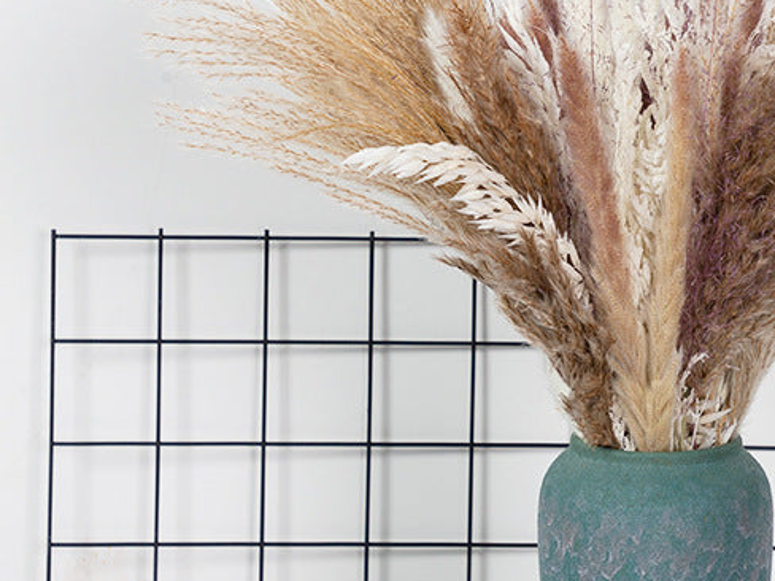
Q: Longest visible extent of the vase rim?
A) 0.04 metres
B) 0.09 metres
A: B
